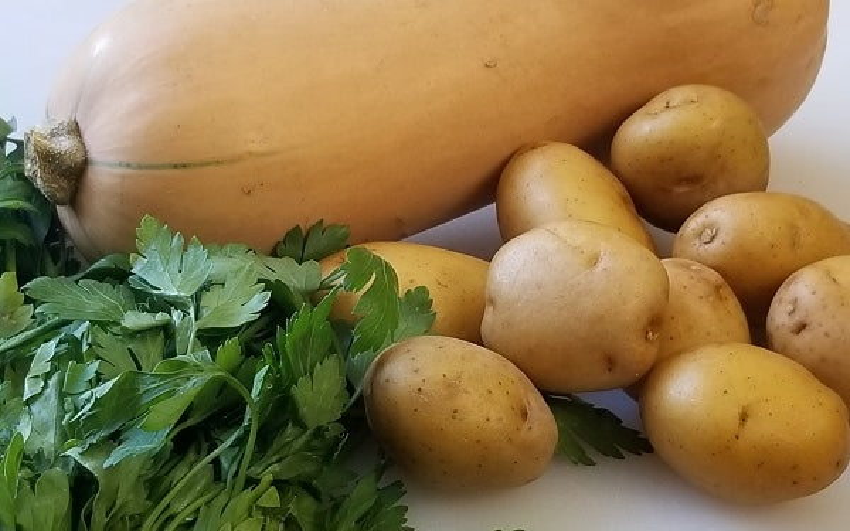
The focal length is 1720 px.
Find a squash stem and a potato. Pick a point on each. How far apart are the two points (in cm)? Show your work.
Squash stem: pixel (55, 159), depth ≈ 63.1 cm
Potato: pixel (745, 424), depth ≈ 57.2 cm
Offset in the image plane ≈ 25.9 cm
Depth offset = 63.1 − 57.2 = 5.9 cm
Total distance = √(offset in the image plane² + depth offset²) = √(25.9² + 5.9²) = 26.6 cm
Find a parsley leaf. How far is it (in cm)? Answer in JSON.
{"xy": [81, 299], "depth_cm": 56.7}
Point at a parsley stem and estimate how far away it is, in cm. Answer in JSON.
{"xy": [250, 432], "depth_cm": 53.6}
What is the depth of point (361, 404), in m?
0.601
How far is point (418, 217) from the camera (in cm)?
68.8
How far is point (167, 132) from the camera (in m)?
0.627
